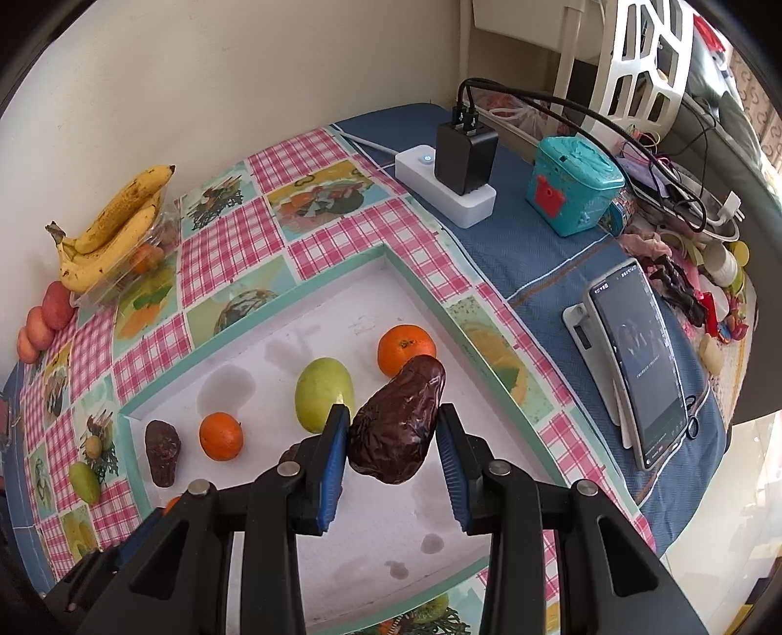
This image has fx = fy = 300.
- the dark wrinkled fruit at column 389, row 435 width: 2.7 centimeters.
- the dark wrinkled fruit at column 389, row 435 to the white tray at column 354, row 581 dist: 14.8 centimeters.
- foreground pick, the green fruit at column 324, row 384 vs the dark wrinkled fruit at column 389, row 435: The dark wrinkled fruit.
